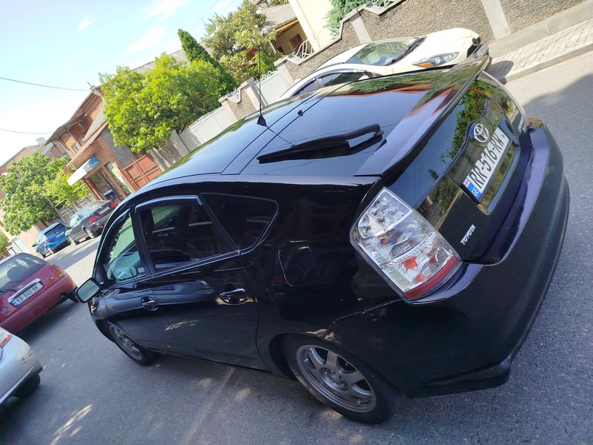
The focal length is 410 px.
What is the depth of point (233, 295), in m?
1.843
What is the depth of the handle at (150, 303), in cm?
266.1
